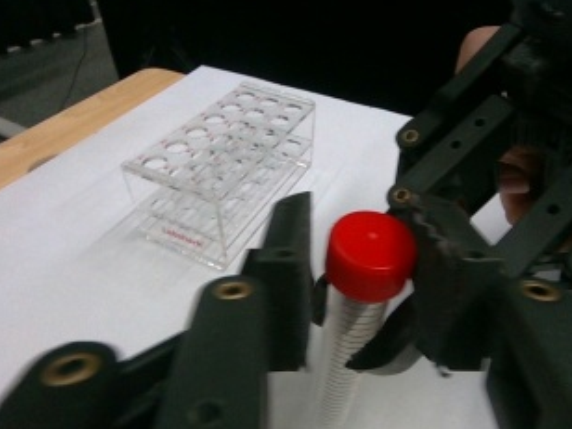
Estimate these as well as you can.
Depth-wise, of pixel x=485, y=400 and pixel x=363, y=166, the nearer is pixel x=485, y=400.
Depth-wise, of pixel x=6, y=314 and pixel x=522, y=223, the nearer is pixel x=522, y=223.
Depth-wise, of pixel x=156, y=377 and pixel x=307, y=82, the nearer is pixel x=156, y=377.
